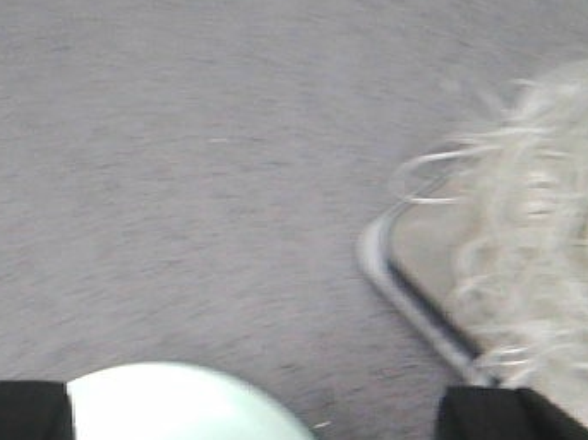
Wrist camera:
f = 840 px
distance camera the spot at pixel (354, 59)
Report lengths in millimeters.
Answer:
504 mm
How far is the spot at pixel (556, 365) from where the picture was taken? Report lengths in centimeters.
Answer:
32.6 cm
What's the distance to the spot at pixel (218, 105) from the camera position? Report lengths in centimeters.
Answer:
49.5 cm
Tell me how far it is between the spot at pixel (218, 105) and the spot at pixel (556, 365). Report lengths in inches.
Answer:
10.0 in
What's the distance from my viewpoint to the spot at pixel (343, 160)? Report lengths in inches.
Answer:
18.4 in
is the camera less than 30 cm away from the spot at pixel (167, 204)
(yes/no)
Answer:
no
